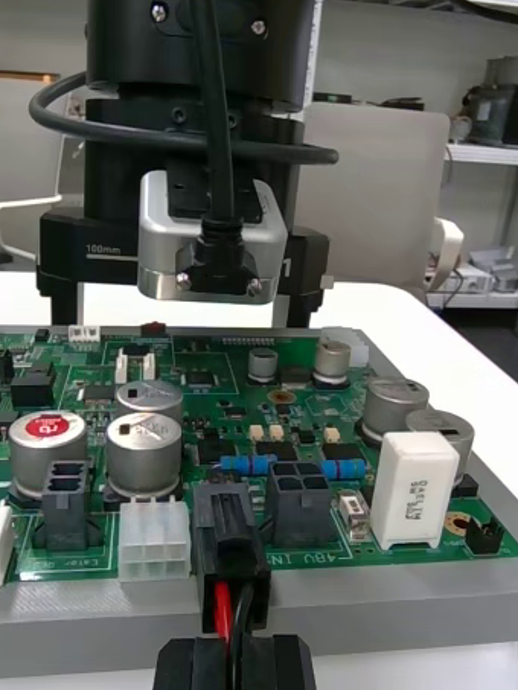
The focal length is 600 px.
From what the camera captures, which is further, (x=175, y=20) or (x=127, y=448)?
(x=175, y=20)

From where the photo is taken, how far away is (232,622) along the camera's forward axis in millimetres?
102

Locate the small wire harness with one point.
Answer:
(233, 611)

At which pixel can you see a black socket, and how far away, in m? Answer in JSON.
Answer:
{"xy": [297, 486], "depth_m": 0.129}

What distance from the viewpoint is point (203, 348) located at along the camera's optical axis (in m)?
0.24

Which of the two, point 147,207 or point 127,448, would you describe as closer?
point 127,448

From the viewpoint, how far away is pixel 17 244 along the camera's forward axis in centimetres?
162.5

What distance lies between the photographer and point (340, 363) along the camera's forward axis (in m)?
0.21

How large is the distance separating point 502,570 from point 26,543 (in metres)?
0.10

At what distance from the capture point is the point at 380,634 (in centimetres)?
11.7

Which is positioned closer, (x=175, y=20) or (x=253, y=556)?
(x=253, y=556)

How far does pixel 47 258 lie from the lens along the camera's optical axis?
227mm

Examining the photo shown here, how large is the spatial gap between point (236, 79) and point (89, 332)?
0.362ft

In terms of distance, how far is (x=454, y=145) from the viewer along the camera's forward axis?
268.1 cm

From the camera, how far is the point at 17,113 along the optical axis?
5.641 feet

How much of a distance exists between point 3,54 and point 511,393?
2.55 meters

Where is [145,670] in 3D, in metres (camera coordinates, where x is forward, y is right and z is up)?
(0.121, -0.024, -0.069)

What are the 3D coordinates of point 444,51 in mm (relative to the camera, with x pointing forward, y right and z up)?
(2809, 841, 1337)

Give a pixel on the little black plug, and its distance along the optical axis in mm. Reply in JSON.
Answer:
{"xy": [227, 539], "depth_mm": 112}

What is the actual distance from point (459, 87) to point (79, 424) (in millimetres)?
3148

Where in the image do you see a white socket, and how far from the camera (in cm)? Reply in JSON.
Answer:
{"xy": [157, 539], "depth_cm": 11.5}
